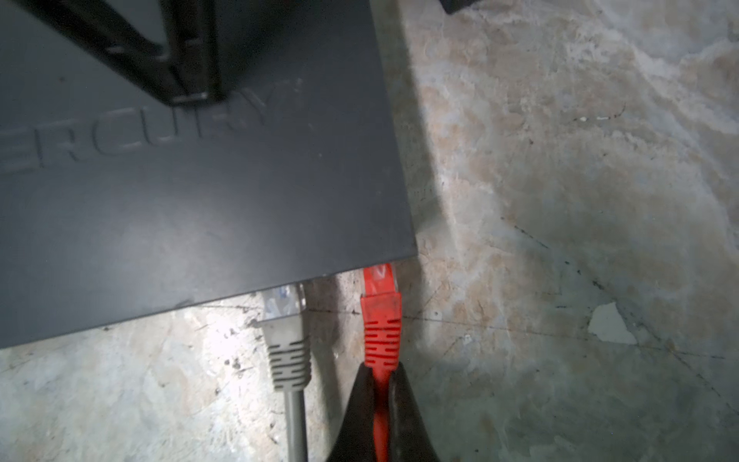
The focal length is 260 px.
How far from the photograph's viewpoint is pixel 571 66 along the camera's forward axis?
0.110m

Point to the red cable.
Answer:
(380, 420)

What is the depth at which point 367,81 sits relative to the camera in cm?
8.4

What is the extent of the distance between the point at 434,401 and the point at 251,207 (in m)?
0.094

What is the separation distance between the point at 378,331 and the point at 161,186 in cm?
8.0

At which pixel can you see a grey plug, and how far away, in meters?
[285, 332], 0.086 meters

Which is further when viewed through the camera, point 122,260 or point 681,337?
point 681,337

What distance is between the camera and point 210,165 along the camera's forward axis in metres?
0.080

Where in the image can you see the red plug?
[382, 320]

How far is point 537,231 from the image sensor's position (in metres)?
0.106

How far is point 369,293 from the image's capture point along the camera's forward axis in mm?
90

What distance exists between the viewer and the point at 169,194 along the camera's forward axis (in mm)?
79

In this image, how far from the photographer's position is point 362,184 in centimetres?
8.3

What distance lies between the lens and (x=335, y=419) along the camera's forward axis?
0.098m

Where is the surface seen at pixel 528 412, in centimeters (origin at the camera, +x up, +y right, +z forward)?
(-6.8, 5.8, 10.2)

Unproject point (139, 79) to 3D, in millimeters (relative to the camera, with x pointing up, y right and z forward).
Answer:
(36, -64, 69)

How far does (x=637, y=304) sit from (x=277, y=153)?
0.489ft

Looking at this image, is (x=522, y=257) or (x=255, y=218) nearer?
(x=255, y=218)

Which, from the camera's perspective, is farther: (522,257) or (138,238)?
(522,257)
